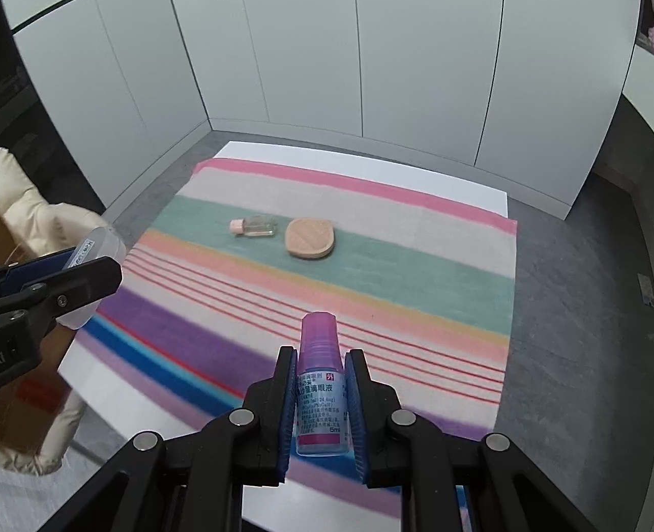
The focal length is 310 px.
What's the camera's distance to the surface at <92, 287>?
(A) 8.6 inches
(B) 2.3 inches
(C) 16.6 inches
(D) 4.5 inches
Answer: (D)
When you look at this photo, can you tell me which of the two, the surface at <137, 225> or the surface at <233, 275>, is positioned farther away from the camera that took it?
(A) the surface at <137, 225>
(B) the surface at <233, 275>
Answer: (A)
Give me the range from the camera to the surface at <243, 261>.
(A) 29.8 inches
(B) 15.9 inches
Answer: (B)
At what distance from the camera does the surface at <429, 159> appear?
(A) 45.3 inches
(B) 28.4 inches
Answer: (A)
Is the surface at <277, 261> more in the foreground than the surface at <107, 73>?
(A) No
(B) Yes
Answer: (B)
